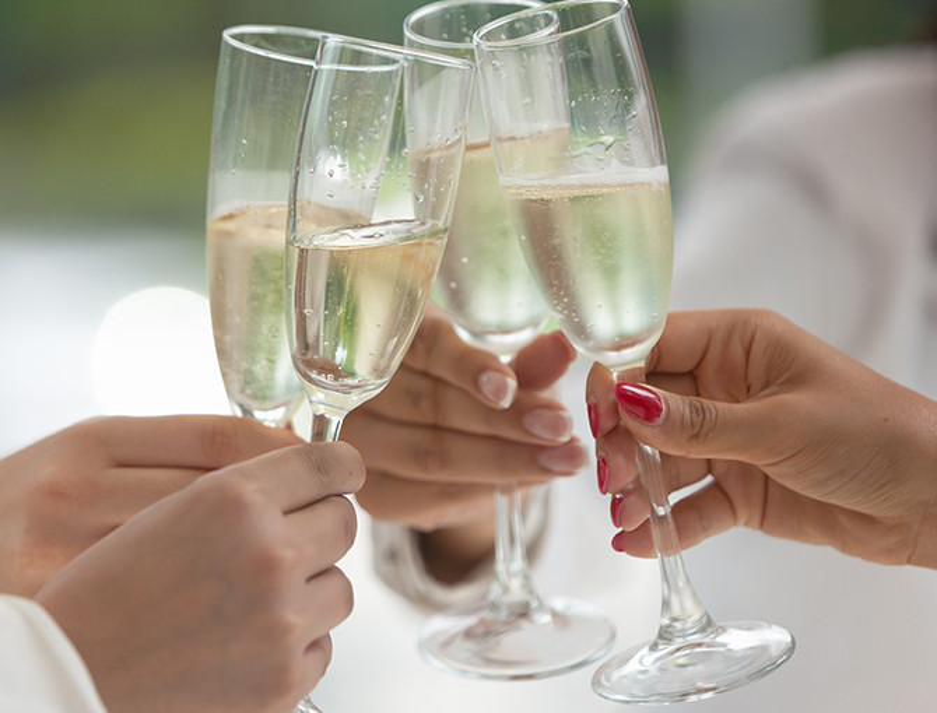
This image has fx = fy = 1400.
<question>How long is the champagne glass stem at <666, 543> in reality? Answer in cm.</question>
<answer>9.9 cm</answer>
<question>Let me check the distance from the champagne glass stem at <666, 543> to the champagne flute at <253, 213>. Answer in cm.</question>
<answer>19.4 cm</answer>
